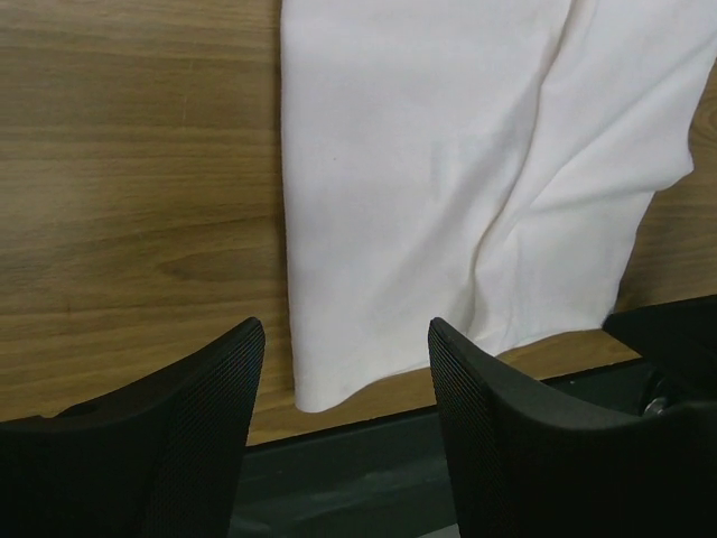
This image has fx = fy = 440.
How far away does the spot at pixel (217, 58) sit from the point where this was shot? 15.8 cm
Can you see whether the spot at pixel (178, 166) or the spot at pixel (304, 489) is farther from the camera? The spot at pixel (304, 489)
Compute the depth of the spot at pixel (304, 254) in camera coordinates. 20.4 cm
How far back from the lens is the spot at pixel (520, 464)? 6.4 cm
